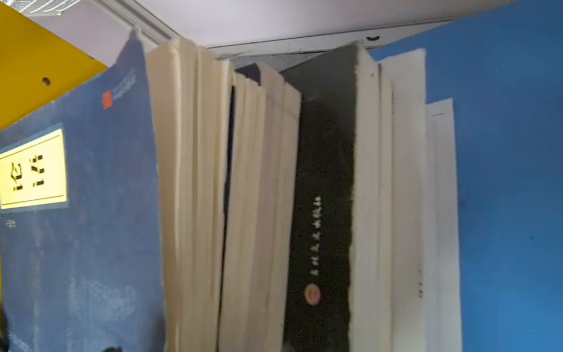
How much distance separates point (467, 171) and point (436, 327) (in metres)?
0.068

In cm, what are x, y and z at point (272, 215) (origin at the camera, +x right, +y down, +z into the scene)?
(-0.4, 1.3, 13.2)

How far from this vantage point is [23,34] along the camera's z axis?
0.217m

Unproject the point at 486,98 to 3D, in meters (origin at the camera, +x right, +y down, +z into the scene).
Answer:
(0.091, -0.034, 0.192)

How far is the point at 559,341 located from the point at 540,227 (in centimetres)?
3.8

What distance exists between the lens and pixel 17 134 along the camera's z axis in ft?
0.556

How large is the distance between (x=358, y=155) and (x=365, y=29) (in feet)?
1.221

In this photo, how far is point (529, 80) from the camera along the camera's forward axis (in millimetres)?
185

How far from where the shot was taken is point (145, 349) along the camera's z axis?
0.329 ft

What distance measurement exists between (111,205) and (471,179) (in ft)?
0.515

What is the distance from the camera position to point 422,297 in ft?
0.457

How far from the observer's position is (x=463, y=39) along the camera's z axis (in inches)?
8.15

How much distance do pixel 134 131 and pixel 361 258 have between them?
0.083 metres

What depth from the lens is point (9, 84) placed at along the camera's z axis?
8.19 inches

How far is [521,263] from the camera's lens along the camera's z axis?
0.167 metres

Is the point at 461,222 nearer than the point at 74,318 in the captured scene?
No

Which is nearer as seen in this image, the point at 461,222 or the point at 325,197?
the point at 325,197

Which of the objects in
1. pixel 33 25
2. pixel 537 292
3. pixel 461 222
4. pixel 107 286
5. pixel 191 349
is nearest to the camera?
pixel 191 349

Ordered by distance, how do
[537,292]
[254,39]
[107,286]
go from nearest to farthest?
1. [107,286]
2. [537,292]
3. [254,39]

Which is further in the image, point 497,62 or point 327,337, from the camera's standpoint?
point 497,62

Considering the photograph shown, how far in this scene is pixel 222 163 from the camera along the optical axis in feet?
0.395

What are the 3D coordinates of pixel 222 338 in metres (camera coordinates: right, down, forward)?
(-0.019, 0.047, 0.111)

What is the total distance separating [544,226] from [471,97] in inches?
2.44
